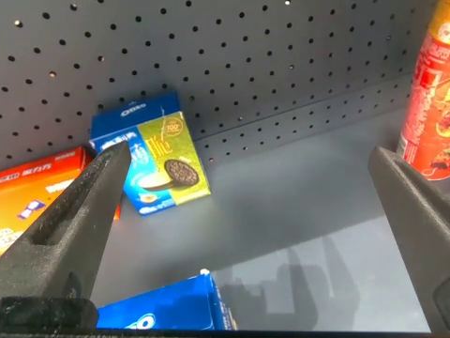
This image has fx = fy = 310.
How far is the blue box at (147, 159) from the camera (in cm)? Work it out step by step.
True span ≈ 13.8 cm
Edges: (127, 103), (165, 207)
Apparent span = sqrt((165 - 127)^2 + (207 - 103)^2) = 111 px
Depth = focal length * true span / apparent span = 310 * 13.8 / 111 = 38.5 cm
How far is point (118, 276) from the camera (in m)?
0.349
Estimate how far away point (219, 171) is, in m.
0.438
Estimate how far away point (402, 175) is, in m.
0.107
